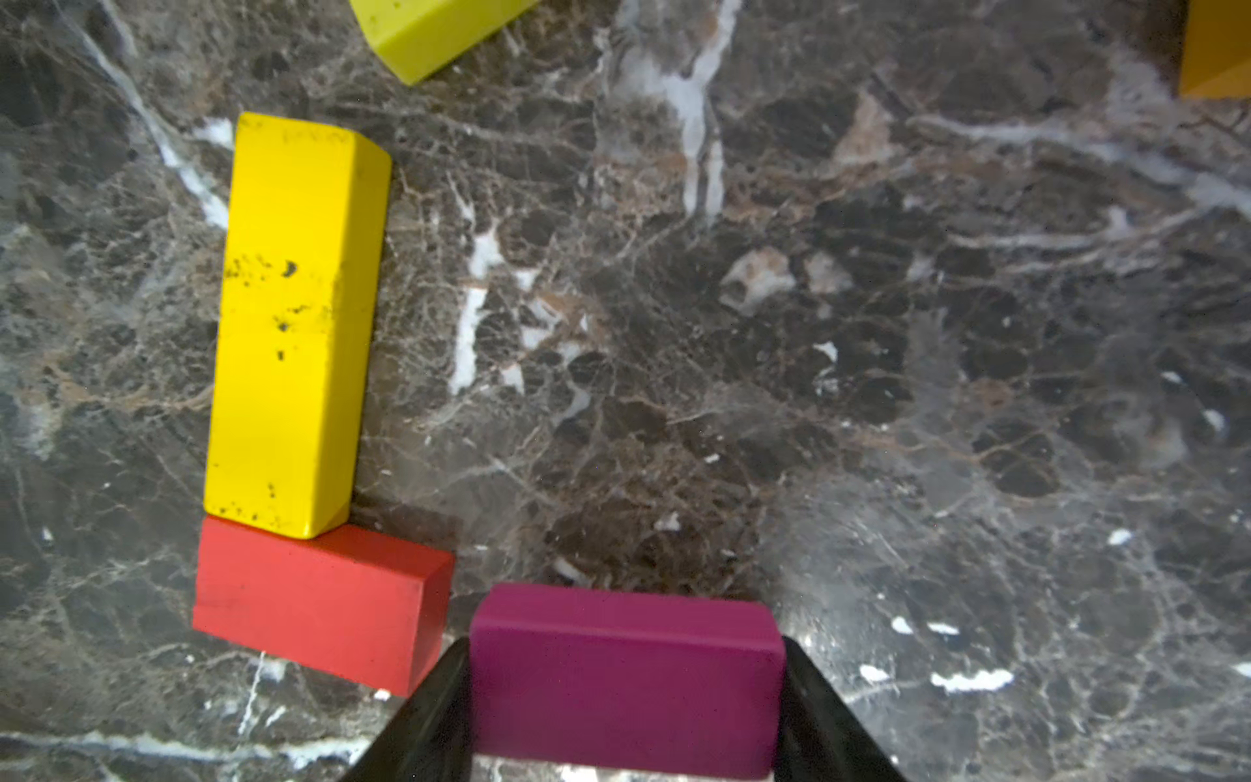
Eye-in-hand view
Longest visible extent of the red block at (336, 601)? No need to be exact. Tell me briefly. 62 mm, roughly.
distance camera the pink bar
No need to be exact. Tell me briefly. Looks like 84 mm.
